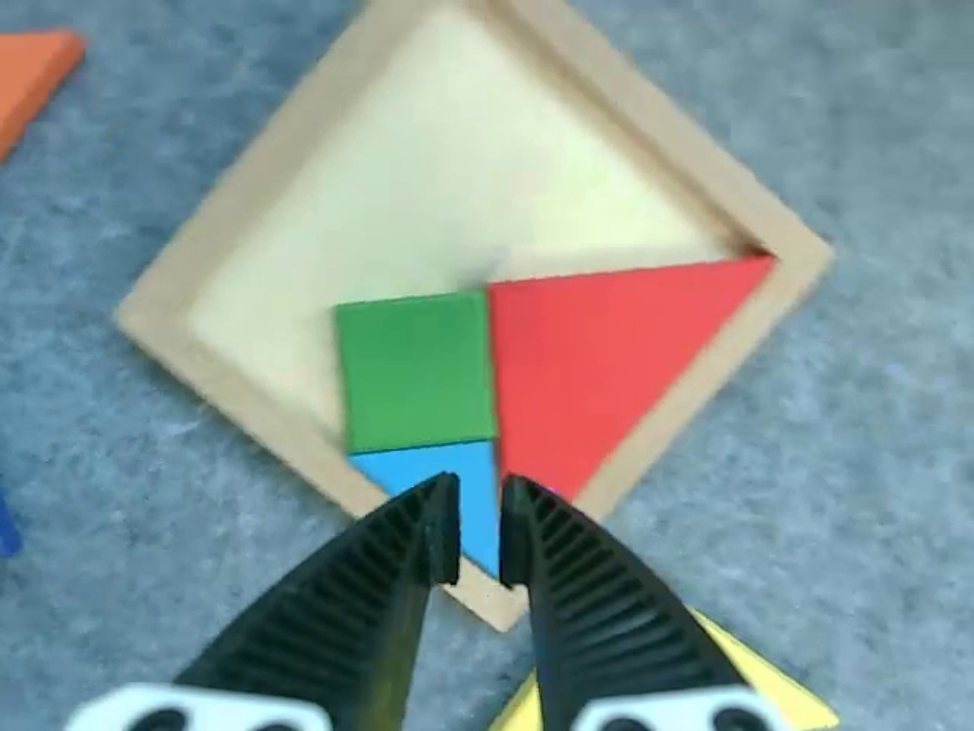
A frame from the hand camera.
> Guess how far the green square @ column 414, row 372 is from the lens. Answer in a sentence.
Along the camera's viewing axis, the green square @ column 414, row 372 is 15.8 cm out.
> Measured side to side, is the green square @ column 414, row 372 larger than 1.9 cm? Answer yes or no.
yes
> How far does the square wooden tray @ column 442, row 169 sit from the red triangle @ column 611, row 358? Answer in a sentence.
The 3D distance between the red triangle @ column 611, row 358 and the square wooden tray @ column 442, row 169 comes to 5.9 cm.
